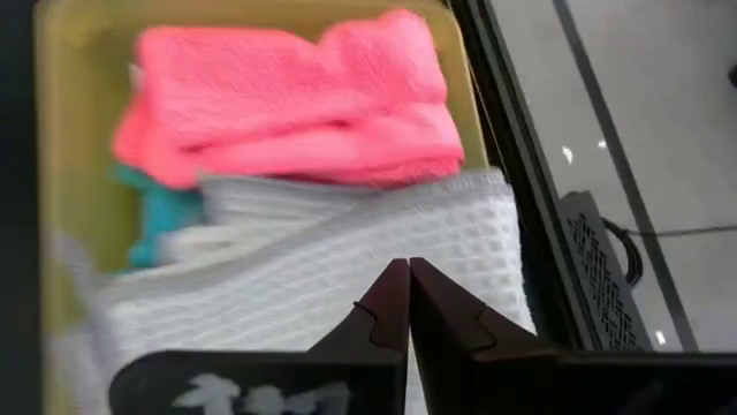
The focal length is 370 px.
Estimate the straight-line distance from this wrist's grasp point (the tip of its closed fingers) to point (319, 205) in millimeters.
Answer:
85

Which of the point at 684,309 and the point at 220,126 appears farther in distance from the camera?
the point at 684,309

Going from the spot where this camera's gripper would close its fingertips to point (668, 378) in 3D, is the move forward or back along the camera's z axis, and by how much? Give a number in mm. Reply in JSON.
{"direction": "back", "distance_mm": 74}

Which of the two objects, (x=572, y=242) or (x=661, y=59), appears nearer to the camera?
(x=572, y=242)

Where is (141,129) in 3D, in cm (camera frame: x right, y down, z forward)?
(-10.5, -3.7, 17.0)

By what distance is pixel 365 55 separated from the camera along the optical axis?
0.185m

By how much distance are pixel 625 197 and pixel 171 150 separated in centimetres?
157.5

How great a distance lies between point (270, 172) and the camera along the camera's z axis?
174mm

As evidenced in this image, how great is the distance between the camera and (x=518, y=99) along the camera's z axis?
0.871 feet

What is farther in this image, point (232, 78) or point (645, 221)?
point (645, 221)

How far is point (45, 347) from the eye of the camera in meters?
0.179

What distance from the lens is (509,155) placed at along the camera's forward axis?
25.8 cm

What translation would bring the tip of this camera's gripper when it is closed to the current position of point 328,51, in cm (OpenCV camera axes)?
(-3.0, -9.5, 7.0)

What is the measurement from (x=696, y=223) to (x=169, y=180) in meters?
1.839

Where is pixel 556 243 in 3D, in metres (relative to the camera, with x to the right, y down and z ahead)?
(0.124, 0.022, 0.247)

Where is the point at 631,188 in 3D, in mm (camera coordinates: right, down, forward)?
(972, -82, 1375)

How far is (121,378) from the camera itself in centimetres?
3.5

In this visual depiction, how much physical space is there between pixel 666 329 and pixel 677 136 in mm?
772

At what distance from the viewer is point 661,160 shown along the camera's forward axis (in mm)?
1444

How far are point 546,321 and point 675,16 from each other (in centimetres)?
208.2

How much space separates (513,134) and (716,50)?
2.132 meters

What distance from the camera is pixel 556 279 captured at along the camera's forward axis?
244 mm

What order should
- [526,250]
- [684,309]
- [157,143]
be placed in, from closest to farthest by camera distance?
[157,143] → [526,250] → [684,309]

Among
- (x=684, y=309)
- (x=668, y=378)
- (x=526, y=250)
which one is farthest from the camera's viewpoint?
(x=684, y=309)

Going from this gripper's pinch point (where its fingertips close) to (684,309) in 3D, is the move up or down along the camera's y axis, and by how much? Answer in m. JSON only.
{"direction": "down", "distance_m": 0.335}

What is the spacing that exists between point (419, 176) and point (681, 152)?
1.791m

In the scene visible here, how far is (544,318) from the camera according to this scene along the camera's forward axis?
24.4 centimetres
